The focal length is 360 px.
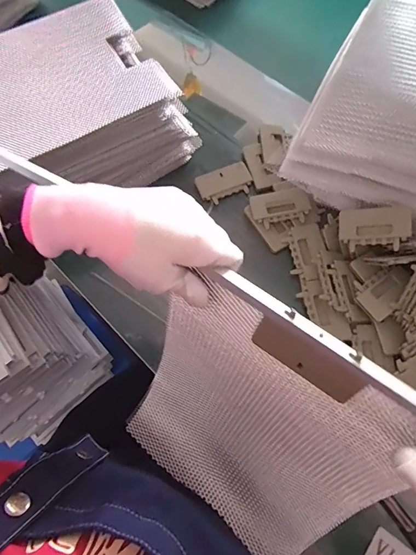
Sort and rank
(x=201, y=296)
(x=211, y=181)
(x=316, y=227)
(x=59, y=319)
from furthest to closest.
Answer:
(x=59, y=319), (x=211, y=181), (x=316, y=227), (x=201, y=296)

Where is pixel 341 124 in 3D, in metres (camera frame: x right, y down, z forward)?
(0.180, -0.205, 0.489)

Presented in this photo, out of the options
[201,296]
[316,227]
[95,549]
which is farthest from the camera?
[316,227]

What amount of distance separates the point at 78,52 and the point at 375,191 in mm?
492

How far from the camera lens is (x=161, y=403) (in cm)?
47.7

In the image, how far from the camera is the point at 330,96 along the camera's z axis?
19.83 inches

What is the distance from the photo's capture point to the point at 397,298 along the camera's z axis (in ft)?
1.529

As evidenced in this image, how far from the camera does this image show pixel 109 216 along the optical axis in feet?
0.811

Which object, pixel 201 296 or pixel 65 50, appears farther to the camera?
pixel 65 50

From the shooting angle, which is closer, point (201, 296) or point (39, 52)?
point (201, 296)

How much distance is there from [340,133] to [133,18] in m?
0.706

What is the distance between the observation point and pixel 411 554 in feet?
1.294

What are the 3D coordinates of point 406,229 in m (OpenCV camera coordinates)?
(0.251, -0.061, 0.459)

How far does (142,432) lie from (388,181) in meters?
0.464

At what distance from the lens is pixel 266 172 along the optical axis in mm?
584

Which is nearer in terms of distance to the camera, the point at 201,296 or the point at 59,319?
the point at 201,296

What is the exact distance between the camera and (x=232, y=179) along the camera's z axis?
1.927 ft

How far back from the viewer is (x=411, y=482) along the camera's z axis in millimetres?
223

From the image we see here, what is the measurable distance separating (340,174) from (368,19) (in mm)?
272

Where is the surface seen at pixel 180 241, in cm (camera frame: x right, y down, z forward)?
(-2.0, -2.6, 25.8)

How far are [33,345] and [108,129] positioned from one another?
1.126ft

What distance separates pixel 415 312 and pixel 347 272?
0.304ft

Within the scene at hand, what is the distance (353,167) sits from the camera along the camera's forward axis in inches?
19.21
